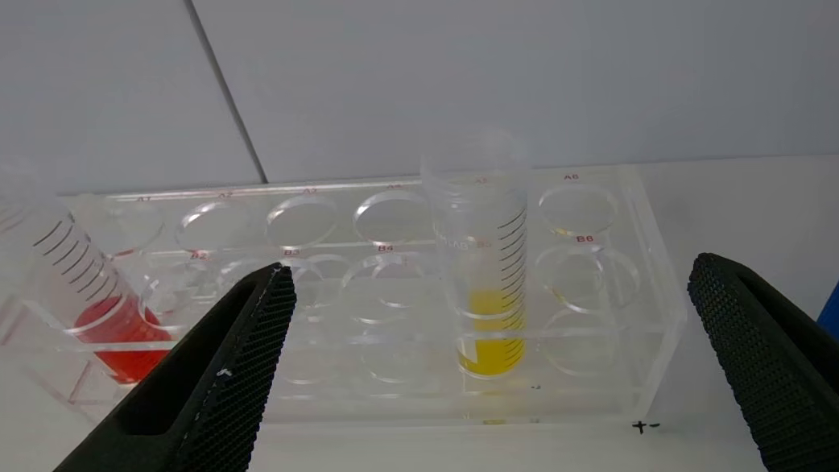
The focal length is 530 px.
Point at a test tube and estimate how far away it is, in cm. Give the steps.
Position in the image: (474, 167)
Edges: (438, 253), (525, 253)
Apparent size = 525 - 438 = 87 px
Actual size ~ 2.7 cm
Distance from the camera = focal length * actual size / apparent size = 530 * 2.7 / 87 = 16.4 cm
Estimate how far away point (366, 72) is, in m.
0.29
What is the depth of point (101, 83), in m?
0.29
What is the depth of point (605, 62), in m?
0.28
